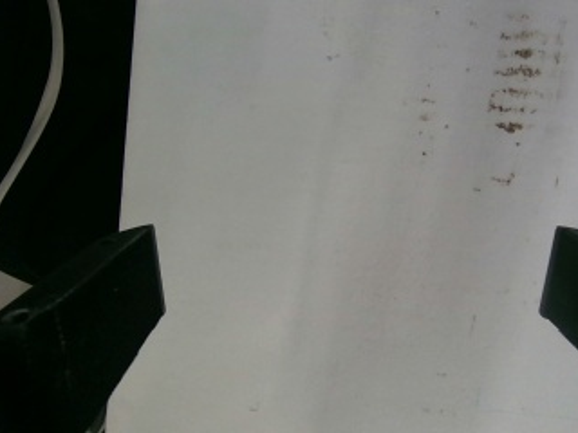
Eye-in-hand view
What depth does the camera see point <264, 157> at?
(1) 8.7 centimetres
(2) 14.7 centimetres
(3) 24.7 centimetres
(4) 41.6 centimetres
3
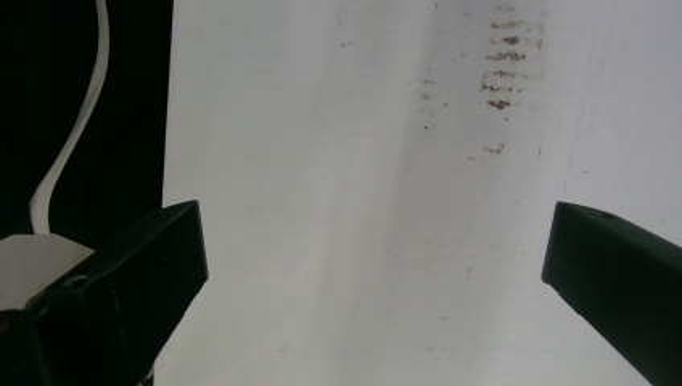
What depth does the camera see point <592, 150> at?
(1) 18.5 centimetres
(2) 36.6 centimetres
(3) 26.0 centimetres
3
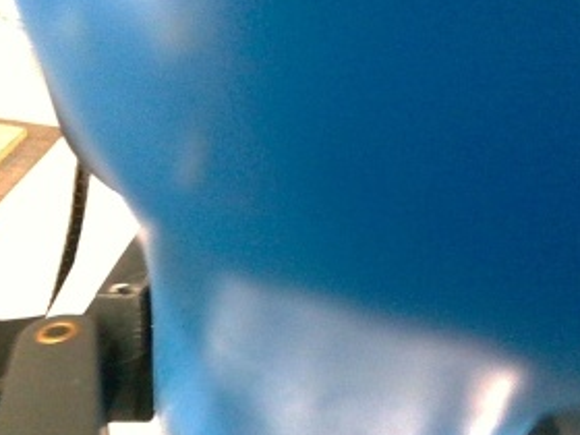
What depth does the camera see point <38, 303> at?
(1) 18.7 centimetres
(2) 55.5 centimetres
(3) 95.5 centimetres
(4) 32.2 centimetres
3
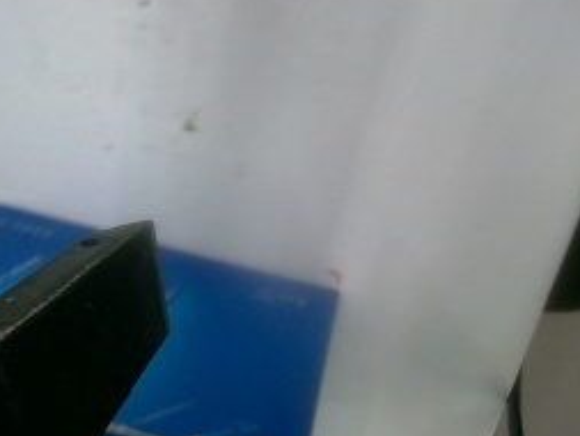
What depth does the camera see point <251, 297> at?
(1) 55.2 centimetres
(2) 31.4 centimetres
2
